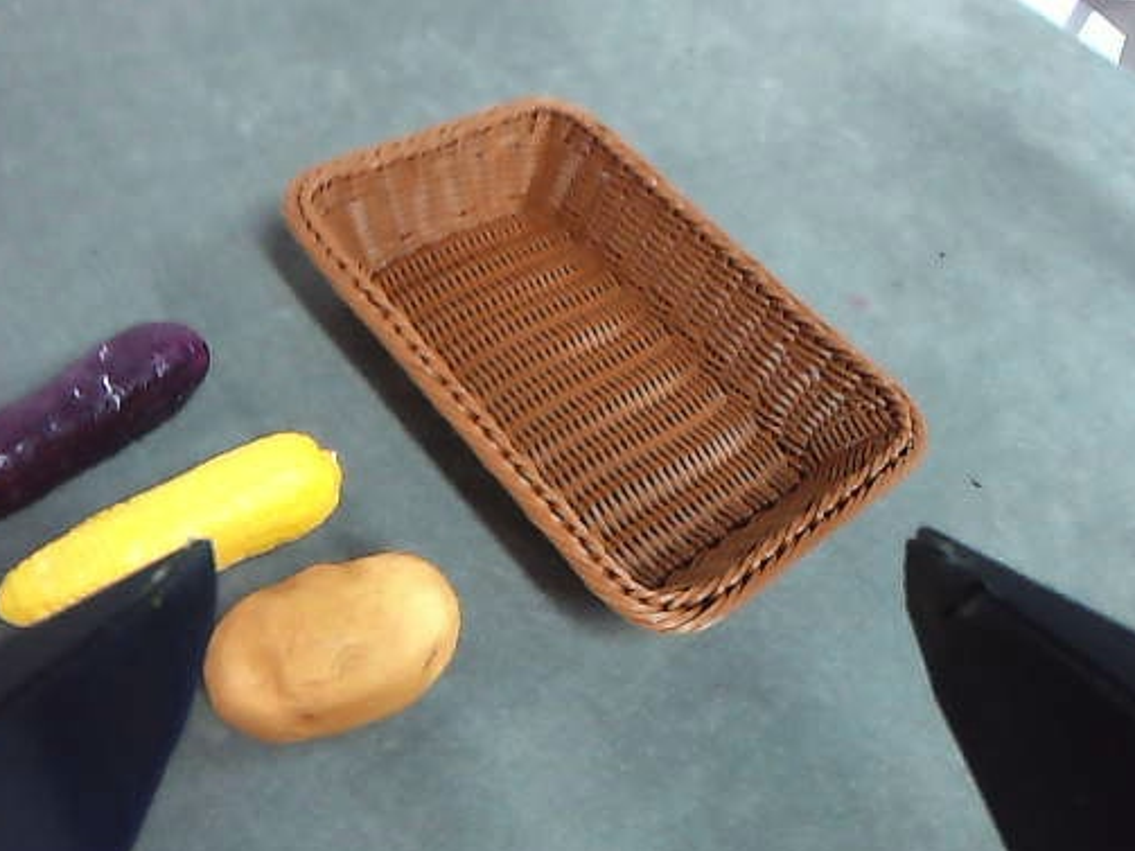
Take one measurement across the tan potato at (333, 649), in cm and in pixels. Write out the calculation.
Physical size ≈ 5.9 cm
Endpoints: (306, 570), (360, 726)
Size in pixels = √((360 - 306)² + (726 - 570)²) = 165 px
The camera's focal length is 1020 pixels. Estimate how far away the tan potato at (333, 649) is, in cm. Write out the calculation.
Distance from the camera = focal length × physical size / size in pixels = 1020 × 5.9 / 165 = 36.5 cm
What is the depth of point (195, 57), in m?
0.65
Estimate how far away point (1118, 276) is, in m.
0.69
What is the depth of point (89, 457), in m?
0.44
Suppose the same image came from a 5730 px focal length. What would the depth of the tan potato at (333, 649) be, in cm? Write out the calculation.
Distance from the camera = focal length × physical size / size in pixels = 5730 × 5.9 / 165 = 204.9 cm
